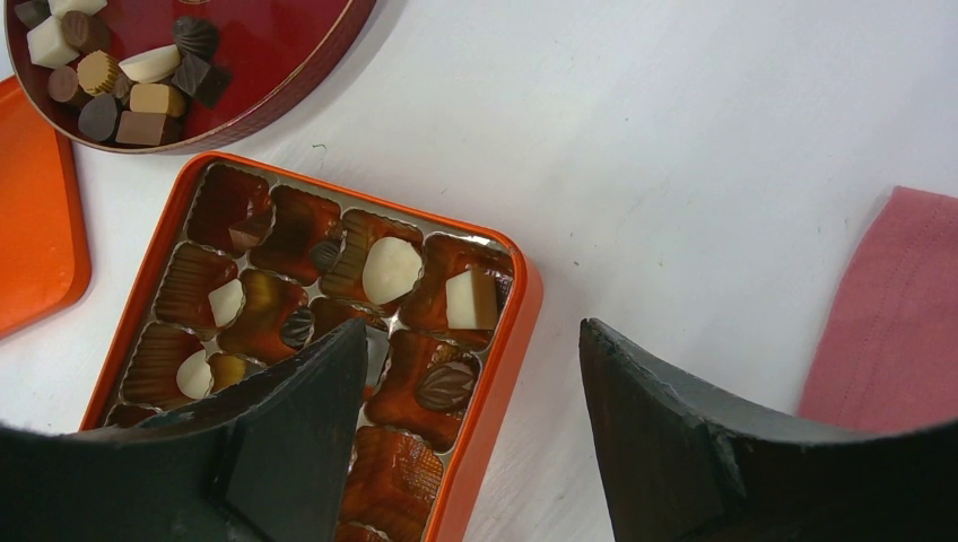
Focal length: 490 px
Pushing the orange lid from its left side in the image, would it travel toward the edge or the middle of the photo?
the middle
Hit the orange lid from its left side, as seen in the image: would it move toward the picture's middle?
yes
